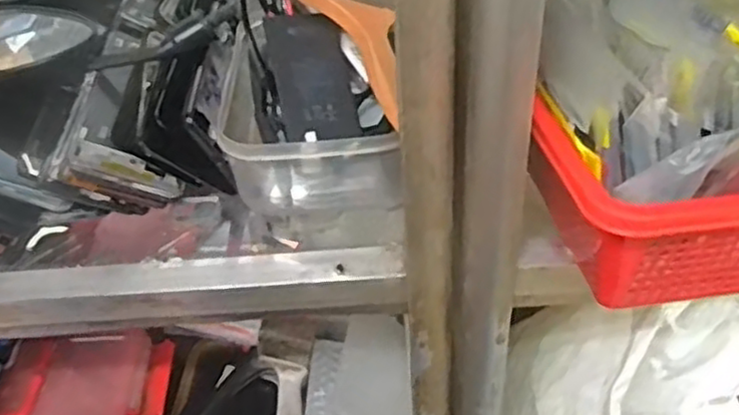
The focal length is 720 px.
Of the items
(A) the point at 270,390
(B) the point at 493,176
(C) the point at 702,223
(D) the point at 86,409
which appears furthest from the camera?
(A) the point at 270,390

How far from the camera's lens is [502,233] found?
0.41 meters

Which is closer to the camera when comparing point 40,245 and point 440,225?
point 440,225

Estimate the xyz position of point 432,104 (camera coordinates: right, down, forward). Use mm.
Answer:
(30, -50, 354)

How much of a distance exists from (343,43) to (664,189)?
0.24 meters

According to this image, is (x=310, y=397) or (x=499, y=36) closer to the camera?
(x=499, y=36)

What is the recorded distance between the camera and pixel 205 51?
20.01 inches

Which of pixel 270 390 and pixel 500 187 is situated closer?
pixel 500 187

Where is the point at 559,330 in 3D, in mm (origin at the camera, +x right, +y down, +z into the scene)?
(162, 106, 634)

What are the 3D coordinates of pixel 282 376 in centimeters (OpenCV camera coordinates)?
(-8.8, 16.9, 72.1)

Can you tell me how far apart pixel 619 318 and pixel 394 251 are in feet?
0.70

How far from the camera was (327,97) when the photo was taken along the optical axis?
1.537 ft

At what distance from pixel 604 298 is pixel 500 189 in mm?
80

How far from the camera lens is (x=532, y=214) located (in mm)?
455

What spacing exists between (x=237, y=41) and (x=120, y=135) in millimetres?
113

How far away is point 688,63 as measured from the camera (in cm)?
36.2

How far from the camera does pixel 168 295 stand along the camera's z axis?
0.44 metres

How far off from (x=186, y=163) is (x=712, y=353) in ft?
1.41

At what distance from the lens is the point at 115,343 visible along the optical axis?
0.72 metres

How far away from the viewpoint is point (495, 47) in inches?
13.44

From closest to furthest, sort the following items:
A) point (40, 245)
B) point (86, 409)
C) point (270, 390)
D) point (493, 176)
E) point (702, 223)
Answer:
point (702, 223)
point (493, 176)
point (40, 245)
point (86, 409)
point (270, 390)

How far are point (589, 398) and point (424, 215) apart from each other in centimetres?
22.4

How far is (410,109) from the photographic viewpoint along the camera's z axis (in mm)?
351
